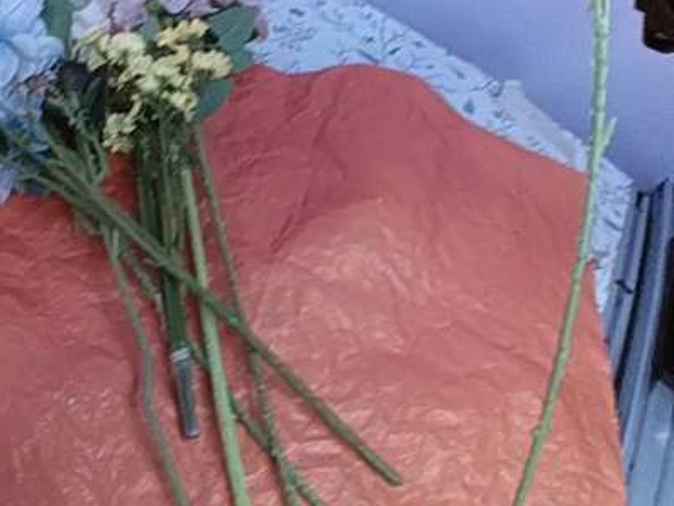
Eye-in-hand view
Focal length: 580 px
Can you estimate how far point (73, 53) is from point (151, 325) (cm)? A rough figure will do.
~18 cm
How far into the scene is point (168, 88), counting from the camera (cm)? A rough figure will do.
~34 cm
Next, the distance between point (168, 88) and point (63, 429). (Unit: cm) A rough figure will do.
~21 cm
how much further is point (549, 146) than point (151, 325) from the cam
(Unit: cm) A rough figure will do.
~26 cm
